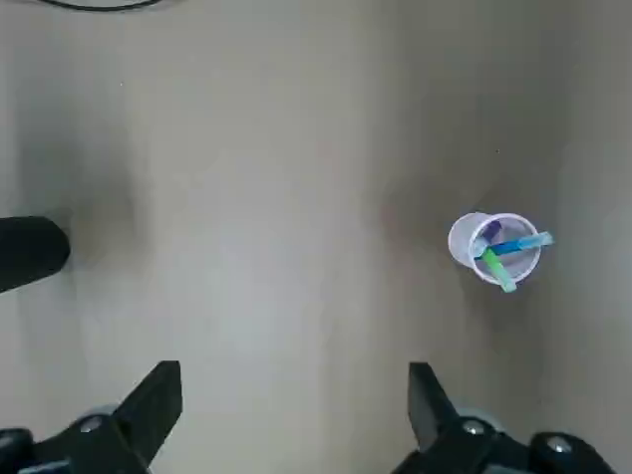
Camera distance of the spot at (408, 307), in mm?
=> ~590 mm.
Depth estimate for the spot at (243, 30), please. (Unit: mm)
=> ~549 mm.
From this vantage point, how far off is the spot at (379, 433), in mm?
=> ~614 mm.
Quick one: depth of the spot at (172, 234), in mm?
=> ~585 mm.
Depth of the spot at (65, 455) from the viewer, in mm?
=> ~88 mm.
